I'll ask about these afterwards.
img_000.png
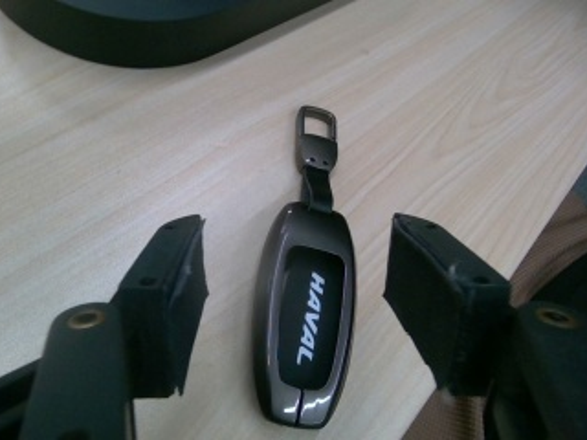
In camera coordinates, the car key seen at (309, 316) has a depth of 156 mm.
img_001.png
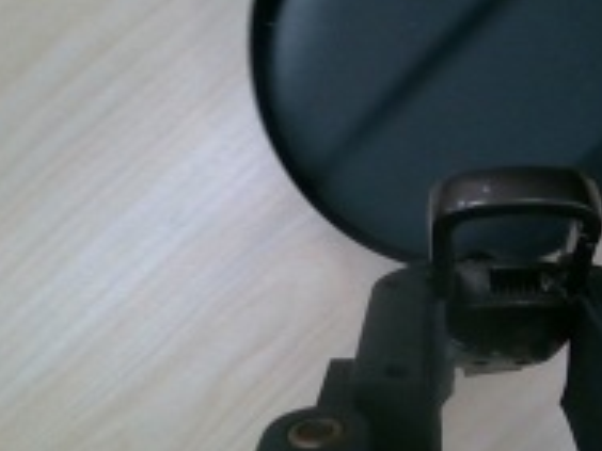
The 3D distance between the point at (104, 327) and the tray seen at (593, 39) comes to 223 mm.
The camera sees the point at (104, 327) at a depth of 294 mm.
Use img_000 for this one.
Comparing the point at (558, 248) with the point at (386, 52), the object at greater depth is the point at (558, 248).
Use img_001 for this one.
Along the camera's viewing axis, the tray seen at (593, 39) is 257 mm out.
